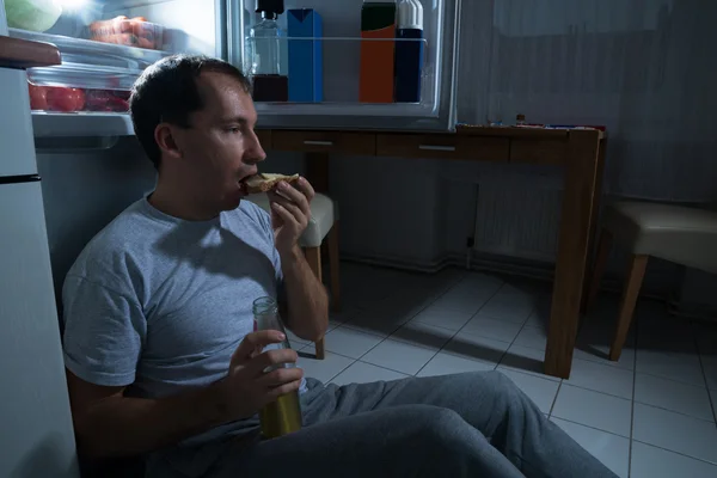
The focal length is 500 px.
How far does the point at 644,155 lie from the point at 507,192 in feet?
1.89

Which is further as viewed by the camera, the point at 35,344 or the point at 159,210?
the point at 159,210

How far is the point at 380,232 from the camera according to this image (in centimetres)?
265

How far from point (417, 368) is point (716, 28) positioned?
160 cm

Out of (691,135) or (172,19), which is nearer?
(172,19)

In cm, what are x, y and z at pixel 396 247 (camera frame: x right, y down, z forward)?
(20, 5, 262)

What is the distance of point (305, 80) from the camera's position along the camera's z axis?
5.07 feet

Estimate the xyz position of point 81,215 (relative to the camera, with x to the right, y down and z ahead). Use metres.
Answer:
(-0.40, -0.03, 0.73)

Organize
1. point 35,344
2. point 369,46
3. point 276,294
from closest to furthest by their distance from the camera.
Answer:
1. point 35,344
2. point 276,294
3. point 369,46

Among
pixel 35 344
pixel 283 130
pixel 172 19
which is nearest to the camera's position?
pixel 35 344

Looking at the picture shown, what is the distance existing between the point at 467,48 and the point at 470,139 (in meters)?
0.93

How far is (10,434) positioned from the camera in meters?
0.51

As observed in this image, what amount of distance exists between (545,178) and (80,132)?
1765mm

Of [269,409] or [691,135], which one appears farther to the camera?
[691,135]

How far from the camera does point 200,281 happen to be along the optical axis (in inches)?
27.2

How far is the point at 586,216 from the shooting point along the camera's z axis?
1405mm

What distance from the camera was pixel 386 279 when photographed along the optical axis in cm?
245

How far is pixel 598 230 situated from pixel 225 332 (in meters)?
1.97

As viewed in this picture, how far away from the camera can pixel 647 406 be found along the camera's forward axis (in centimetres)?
139

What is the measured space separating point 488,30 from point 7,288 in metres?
2.13

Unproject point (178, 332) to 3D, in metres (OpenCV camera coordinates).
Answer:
(-0.24, 0.12, 0.66)

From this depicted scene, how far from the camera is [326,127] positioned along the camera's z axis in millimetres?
1444

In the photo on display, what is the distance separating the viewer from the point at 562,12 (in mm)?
2041
